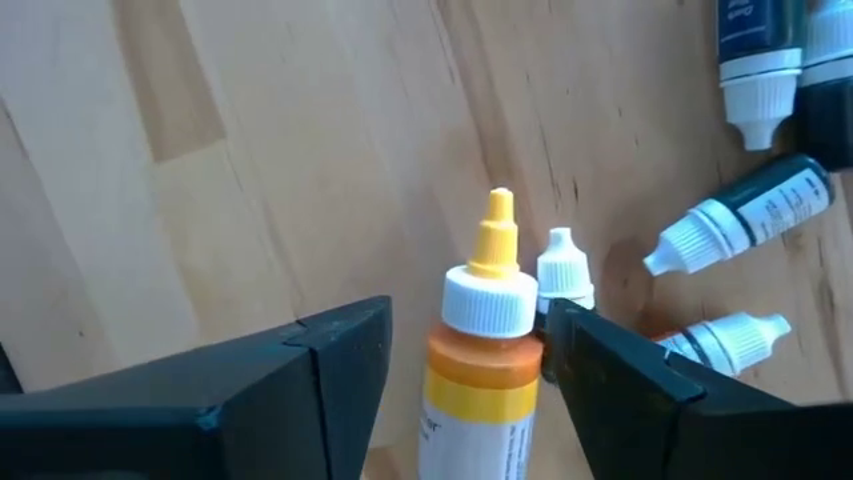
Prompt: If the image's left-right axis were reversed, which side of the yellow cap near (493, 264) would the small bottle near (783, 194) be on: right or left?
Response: left

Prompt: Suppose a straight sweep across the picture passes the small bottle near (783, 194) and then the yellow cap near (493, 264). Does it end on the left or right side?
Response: left

